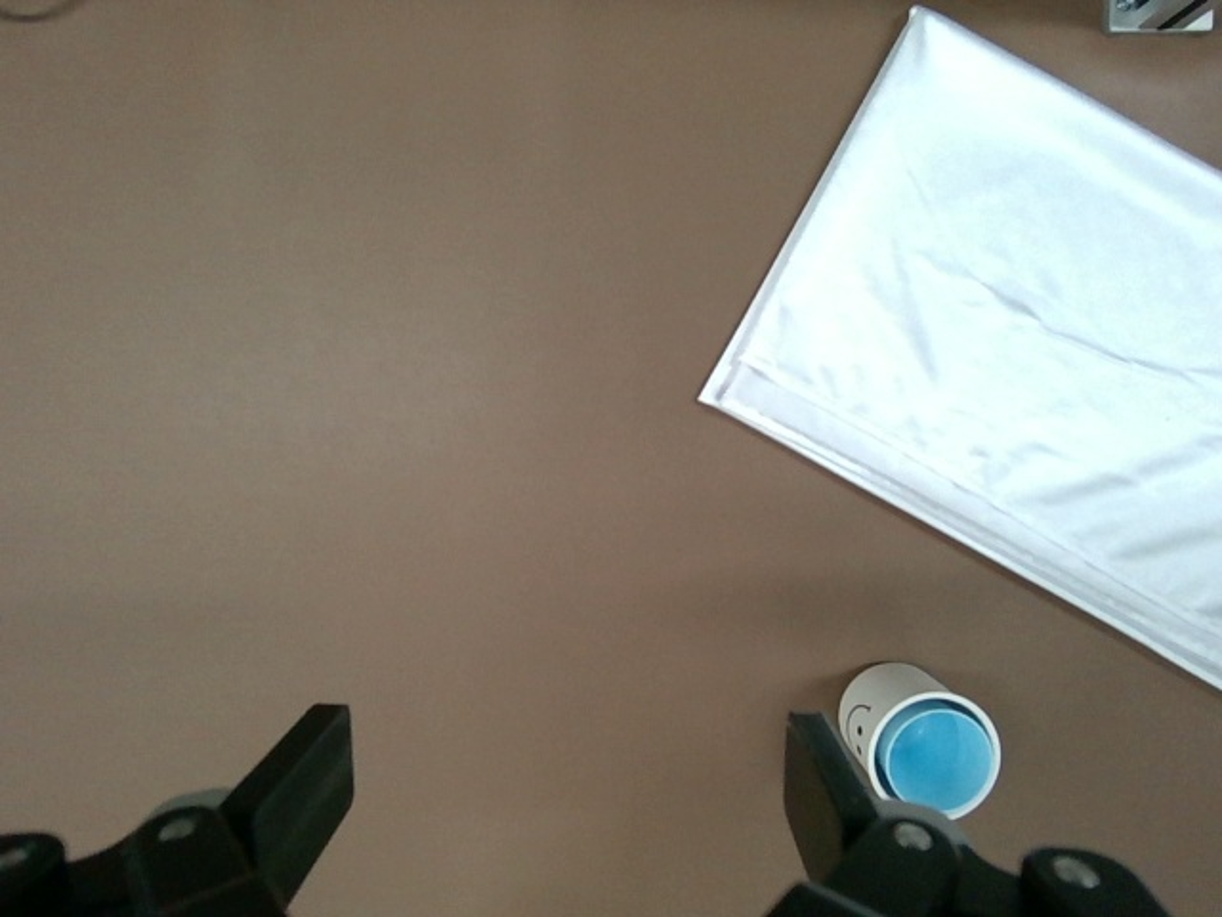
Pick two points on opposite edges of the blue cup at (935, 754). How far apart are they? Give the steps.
True size ≈ 8.4 cm
Edge pixels: (881, 736), (995, 774)
Size in the image = √((995 − 881)² + (774 − 736)²) = 120 px
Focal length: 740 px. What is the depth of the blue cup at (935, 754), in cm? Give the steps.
Depth = focal length × true size / size in the image = 740 × 8.4 / 120 = 51.8 cm
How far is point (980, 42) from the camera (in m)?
0.58
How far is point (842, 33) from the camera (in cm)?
58.3
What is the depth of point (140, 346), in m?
0.59
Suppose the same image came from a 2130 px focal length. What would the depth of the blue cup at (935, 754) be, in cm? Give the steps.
Depth = focal length × true size / size in the image = 2130 × 8.4 / 120 = 149.1 cm
